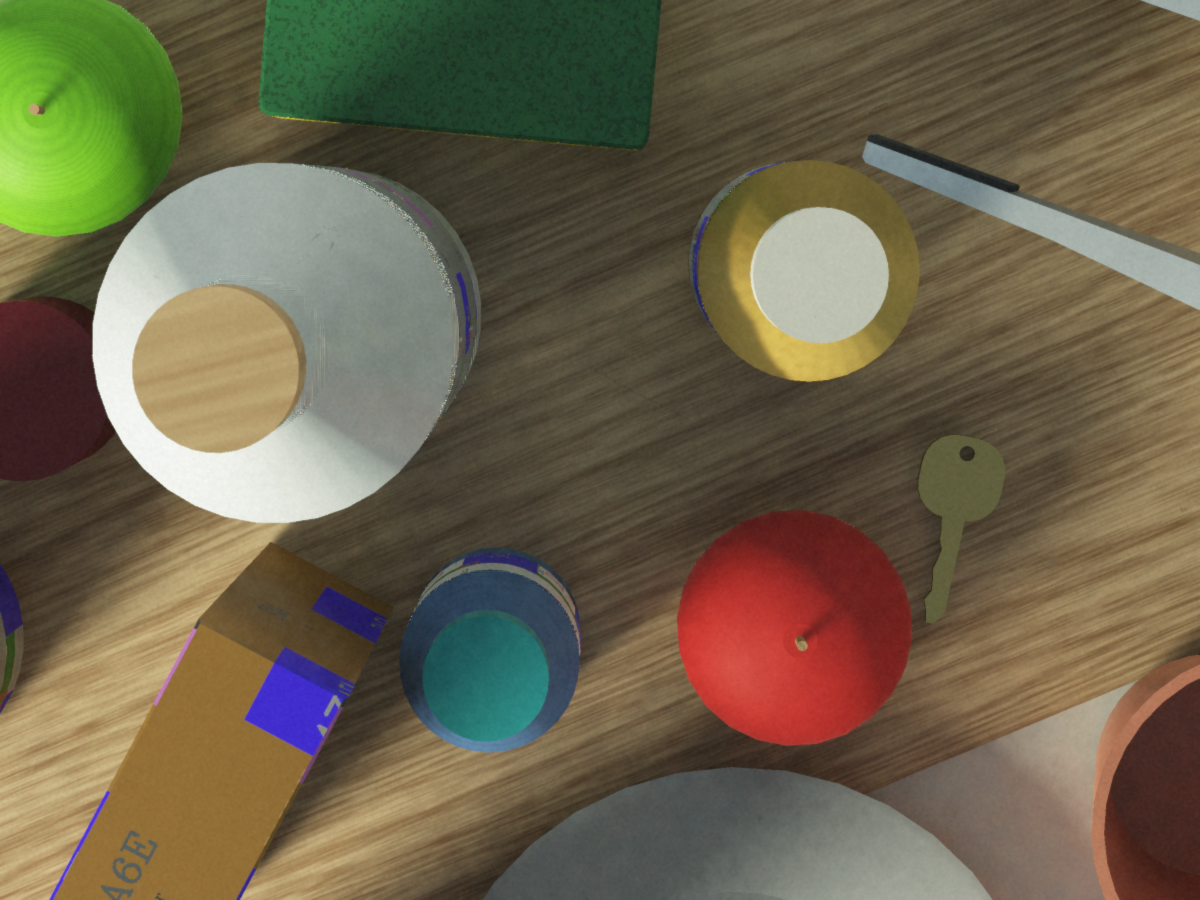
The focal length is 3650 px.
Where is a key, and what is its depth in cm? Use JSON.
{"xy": [956, 502], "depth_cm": 95.5}
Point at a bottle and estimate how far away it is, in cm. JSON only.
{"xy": [804, 269], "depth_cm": 80.6}
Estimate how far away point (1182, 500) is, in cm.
95.8
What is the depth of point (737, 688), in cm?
91.2
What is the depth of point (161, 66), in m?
0.913
